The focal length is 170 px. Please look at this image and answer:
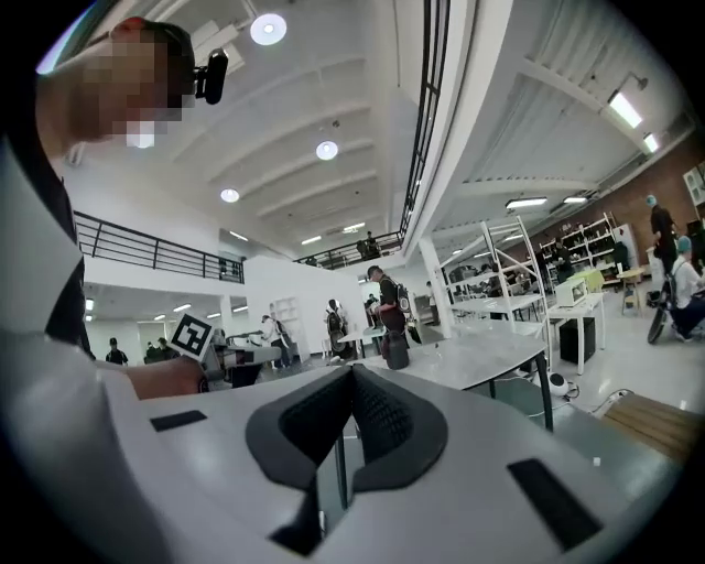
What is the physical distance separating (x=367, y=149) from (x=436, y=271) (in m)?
4.706

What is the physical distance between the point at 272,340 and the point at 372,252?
457.1 centimetres

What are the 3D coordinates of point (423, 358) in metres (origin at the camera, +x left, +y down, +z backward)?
(-0.437, 0.476, -0.951)

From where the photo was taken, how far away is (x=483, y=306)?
1.996 meters

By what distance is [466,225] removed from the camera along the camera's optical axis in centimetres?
378.2

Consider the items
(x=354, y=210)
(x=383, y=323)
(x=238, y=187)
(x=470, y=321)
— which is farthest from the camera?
(x=354, y=210)

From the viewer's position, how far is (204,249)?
3.985m

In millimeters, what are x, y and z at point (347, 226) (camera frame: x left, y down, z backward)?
(354, -3115, -8867)

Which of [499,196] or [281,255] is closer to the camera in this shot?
[499,196]

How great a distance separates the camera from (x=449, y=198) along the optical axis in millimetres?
2075

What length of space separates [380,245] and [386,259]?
75.7 centimetres

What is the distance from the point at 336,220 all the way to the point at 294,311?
5.435 metres

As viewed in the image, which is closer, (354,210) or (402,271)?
(402,271)

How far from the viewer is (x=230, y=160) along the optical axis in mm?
3657

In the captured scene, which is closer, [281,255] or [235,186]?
[235,186]

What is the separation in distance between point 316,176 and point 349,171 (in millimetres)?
1241

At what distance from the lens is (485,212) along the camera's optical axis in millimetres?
3226

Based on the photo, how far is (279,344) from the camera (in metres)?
4.255

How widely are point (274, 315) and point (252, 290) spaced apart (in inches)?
49.82

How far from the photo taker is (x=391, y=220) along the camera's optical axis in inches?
299.63

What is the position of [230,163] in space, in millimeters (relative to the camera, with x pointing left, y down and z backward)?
(3797, -3685, -3767)

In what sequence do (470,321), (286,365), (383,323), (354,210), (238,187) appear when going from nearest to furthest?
(383,323) → (470,321) → (286,365) → (238,187) → (354,210)

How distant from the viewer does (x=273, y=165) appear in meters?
4.472
